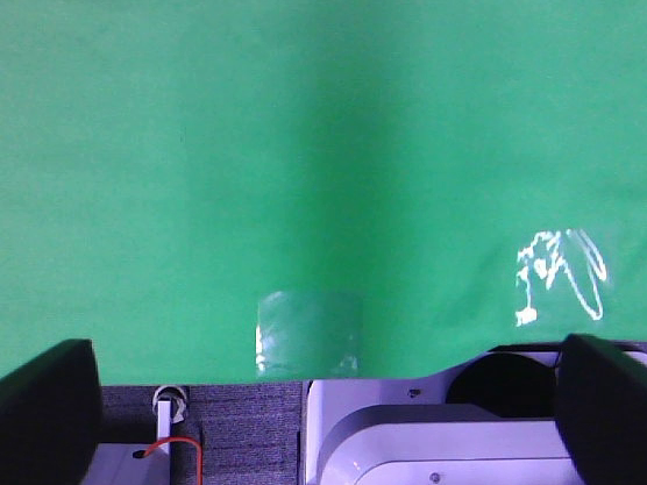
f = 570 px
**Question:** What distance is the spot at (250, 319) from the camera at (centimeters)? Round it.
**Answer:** 34 cm.

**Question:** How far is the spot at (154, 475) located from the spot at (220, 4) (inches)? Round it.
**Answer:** 42 in.

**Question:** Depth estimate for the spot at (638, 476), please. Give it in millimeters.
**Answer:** 95 mm.

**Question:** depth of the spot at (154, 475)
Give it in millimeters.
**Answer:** 1149 mm.

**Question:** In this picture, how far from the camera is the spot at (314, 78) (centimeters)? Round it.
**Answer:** 32 cm.

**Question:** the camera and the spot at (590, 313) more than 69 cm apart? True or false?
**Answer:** False.

